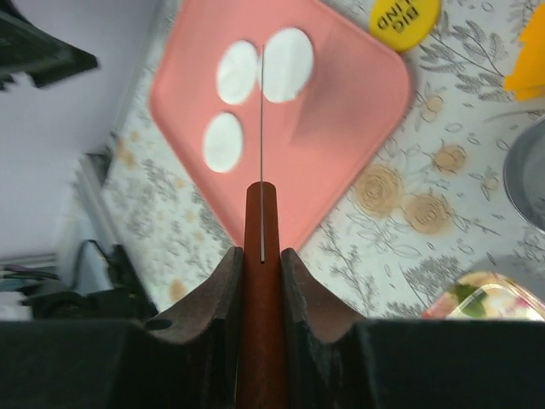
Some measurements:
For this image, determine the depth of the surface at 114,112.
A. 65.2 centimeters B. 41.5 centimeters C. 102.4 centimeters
A
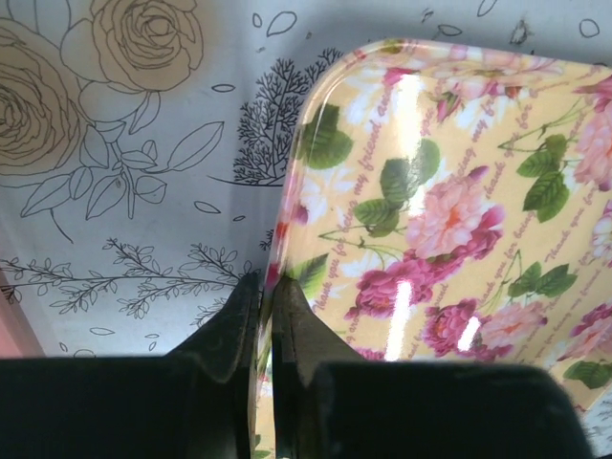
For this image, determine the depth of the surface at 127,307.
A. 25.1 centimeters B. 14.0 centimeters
B
